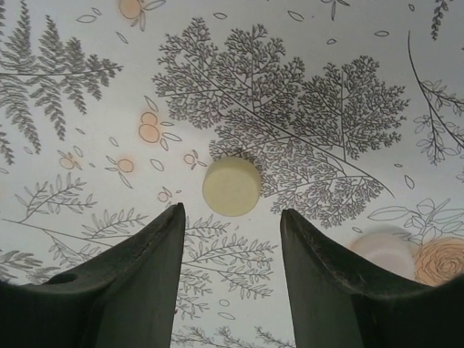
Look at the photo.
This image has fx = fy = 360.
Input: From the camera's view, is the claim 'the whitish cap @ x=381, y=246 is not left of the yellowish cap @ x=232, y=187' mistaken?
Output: no
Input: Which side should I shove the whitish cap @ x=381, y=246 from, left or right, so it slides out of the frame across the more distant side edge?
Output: right
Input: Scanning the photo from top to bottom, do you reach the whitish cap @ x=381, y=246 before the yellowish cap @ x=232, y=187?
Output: no
